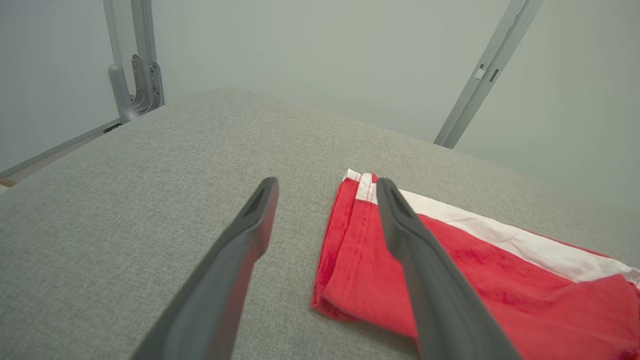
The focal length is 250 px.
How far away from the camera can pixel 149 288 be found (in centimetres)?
15.2

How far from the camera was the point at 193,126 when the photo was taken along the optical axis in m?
0.300

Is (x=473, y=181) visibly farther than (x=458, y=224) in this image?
Yes

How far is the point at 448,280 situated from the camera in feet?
0.211

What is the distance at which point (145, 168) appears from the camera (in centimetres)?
22.8

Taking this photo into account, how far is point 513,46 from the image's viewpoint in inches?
22.83

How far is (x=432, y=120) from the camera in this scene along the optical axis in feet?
2.367

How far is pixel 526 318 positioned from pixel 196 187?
0.943ft

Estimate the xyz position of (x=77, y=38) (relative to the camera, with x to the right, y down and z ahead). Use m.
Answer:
(-0.558, -0.310, 0.520)

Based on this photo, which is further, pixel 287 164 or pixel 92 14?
pixel 92 14

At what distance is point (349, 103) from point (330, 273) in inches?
24.61

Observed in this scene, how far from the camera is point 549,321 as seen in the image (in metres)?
0.172

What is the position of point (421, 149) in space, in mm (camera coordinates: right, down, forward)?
(162, -38, 393)

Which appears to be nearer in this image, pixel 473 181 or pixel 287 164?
pixel 287 164

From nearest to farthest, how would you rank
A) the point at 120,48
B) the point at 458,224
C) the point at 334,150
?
the point at 458,224 < the point at 334,150 < the point at 120,48

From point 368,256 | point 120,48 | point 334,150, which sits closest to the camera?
point 368,256

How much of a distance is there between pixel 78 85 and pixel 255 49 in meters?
0.446

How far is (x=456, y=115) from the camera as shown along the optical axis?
70.0 cm

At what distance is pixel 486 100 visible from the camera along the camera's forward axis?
2.170 feet

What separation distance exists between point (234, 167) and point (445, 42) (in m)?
0.626

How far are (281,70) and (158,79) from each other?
1.391 ft

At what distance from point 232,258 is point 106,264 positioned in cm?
14.9

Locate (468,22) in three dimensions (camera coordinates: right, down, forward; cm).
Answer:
(35.6, -36.4, 57.3)
